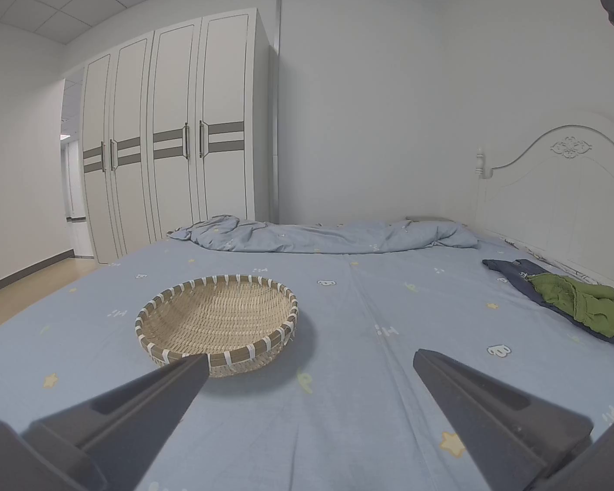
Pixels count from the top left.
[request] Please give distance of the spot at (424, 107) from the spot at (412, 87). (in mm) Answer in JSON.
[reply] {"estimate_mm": 211}
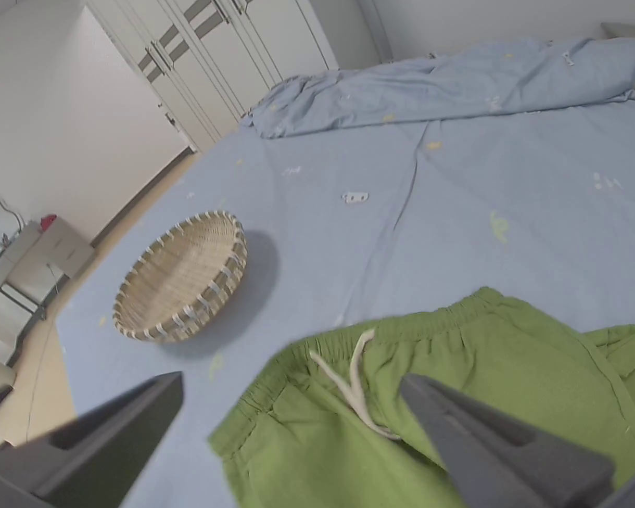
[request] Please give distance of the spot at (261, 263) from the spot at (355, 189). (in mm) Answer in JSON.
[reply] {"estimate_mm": 216}
